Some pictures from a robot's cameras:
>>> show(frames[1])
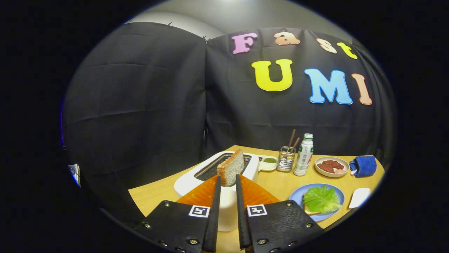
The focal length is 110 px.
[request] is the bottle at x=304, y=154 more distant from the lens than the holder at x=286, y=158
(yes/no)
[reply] No
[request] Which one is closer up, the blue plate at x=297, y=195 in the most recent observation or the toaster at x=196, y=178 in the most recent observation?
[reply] toaster
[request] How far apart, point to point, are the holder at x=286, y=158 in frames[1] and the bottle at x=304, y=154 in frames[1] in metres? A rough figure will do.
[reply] 0.09
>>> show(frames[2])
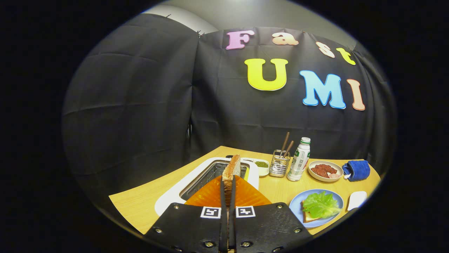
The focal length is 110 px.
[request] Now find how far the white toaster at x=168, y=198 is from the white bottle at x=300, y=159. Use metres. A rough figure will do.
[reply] 0.42
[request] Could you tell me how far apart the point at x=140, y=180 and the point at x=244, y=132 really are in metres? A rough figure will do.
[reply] 0.87
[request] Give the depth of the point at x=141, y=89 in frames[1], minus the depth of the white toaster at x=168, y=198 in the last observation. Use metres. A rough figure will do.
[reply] 0.45
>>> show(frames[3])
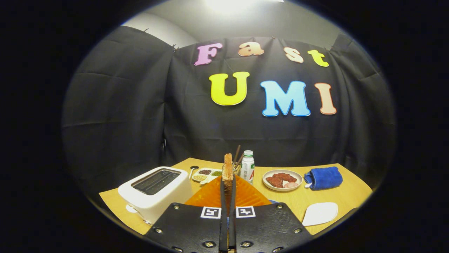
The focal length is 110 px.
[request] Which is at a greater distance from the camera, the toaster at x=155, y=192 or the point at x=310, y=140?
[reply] point at x=310, y=140
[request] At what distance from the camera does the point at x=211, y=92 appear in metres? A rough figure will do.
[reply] 0.86
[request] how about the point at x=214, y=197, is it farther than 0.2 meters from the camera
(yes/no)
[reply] No
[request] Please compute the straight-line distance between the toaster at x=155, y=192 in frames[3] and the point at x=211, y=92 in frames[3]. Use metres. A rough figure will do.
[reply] 0.85
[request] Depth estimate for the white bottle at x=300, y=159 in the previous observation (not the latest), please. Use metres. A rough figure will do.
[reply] 0.35
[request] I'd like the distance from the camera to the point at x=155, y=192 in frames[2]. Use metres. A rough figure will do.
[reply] 0.29
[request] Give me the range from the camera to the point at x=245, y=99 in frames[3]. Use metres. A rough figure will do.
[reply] 0.80
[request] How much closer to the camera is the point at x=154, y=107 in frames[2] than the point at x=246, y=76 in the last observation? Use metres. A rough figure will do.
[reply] 0.16
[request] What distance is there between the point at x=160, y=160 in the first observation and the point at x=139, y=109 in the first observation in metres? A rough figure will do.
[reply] 0.44
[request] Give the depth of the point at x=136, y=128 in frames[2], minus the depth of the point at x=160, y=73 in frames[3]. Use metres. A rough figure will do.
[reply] -0.28
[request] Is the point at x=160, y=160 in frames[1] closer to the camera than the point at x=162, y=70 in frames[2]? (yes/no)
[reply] No
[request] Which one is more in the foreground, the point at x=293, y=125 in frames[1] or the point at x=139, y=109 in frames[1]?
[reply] point at x=139, y=109 in frames[1]
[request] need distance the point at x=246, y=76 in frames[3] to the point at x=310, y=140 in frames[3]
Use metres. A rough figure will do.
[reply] 0.73
